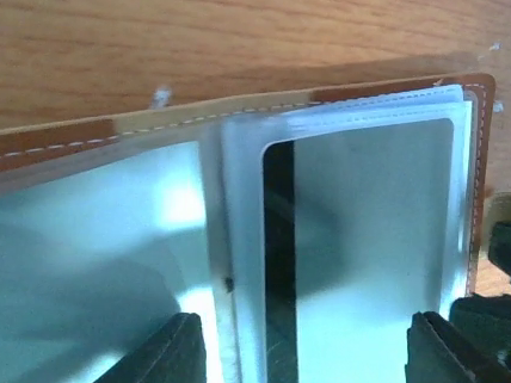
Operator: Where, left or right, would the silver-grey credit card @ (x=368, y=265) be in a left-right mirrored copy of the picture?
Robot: Left.
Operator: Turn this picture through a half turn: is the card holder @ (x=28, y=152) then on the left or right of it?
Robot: Right.
